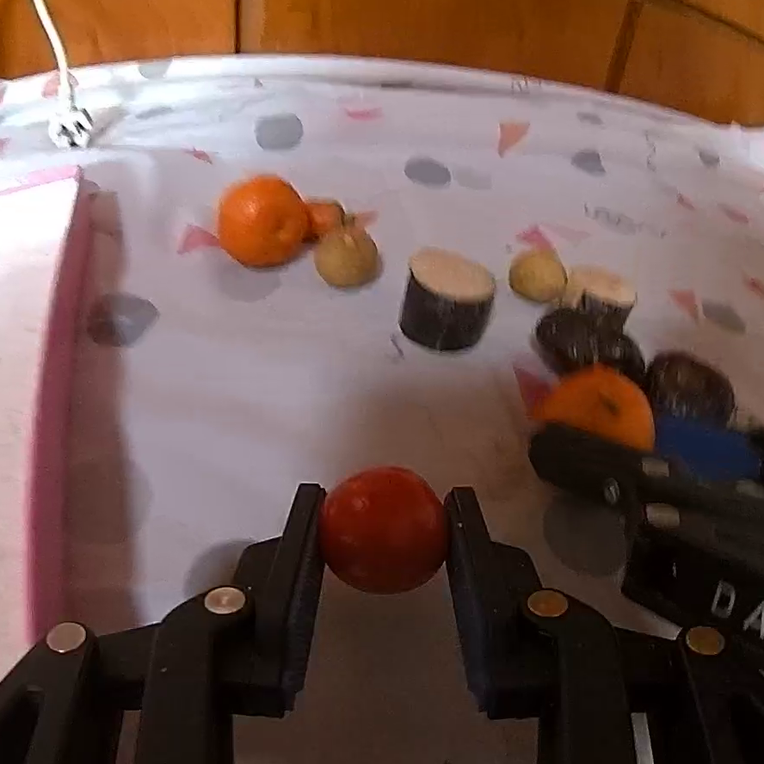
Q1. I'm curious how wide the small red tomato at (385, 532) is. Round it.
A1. 3 centimetres.

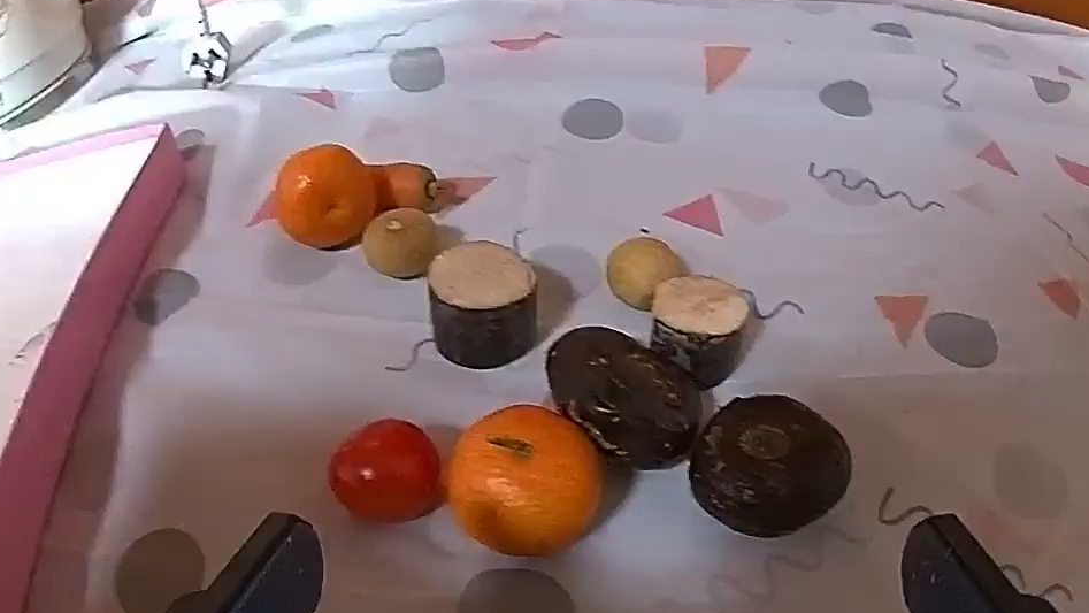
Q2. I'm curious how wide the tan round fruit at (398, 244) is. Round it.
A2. 3 centimetres.

